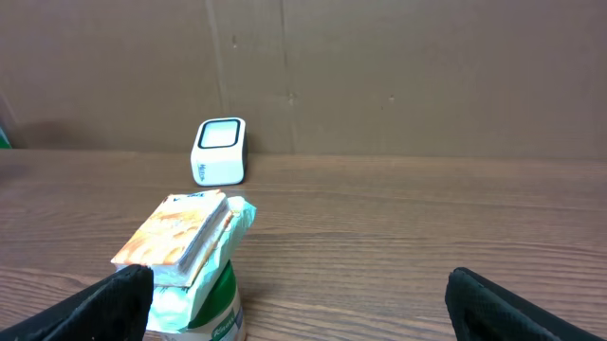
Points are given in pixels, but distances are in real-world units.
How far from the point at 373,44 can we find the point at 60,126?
0.789 metres

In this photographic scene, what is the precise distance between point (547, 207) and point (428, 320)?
0.913 feet

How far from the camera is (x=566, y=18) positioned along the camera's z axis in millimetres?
457

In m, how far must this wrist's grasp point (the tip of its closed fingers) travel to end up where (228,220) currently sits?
0.162

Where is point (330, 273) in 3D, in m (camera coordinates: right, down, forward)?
(0.033, 0.115, 0.341)

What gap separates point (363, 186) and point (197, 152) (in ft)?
0.944

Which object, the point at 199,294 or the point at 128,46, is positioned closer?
the point at 199,294

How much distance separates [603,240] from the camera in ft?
1.176

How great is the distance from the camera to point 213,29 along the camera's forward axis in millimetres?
582

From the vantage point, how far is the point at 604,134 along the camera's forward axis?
0.517 m

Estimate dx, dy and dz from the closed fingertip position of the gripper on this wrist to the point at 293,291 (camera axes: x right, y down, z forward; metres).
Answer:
(-0.007, 0.093, 0.227)

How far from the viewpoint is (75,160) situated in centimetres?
71.3

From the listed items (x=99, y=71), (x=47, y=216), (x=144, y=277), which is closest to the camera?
(x=144, y=277)

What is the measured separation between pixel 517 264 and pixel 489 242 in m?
0.040

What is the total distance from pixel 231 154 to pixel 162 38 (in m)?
0.300

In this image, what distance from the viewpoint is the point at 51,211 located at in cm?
50.6

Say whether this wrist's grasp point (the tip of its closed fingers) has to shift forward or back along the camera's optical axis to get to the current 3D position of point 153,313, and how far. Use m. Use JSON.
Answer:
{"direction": "forward", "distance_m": 0.101}

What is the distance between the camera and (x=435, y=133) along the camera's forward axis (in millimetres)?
575

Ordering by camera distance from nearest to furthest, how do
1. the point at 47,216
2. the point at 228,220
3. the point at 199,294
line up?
the point at 199,294 → the point at 228,220 → the point at 47,216

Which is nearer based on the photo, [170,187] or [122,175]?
[170,187]

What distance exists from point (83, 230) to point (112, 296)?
1.522 ft

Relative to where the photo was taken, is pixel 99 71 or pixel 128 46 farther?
pixel 99 71

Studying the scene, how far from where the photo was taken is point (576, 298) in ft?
0.951

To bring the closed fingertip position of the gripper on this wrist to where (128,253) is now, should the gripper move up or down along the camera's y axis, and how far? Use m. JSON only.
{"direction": "down", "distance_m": 0.020}

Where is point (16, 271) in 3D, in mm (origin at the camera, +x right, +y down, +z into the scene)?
(-353, 127, 379)

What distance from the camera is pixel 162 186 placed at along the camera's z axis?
22.07 inches

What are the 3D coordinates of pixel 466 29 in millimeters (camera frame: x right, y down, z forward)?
(266, -225, 491)
